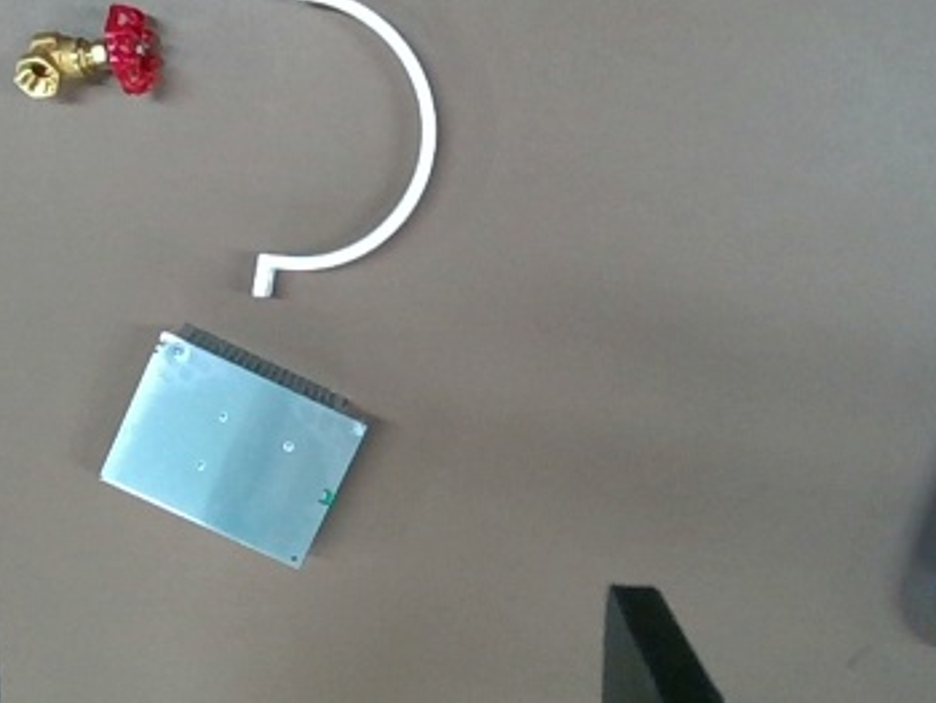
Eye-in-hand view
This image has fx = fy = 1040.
Is the small grey metal box's width bigger than 29 centimetres?
Answer:
no
Looking at this photo, what's the depth of the small grey metal box? Report lengths in centimetres.
Answer:
60.0 centimetres
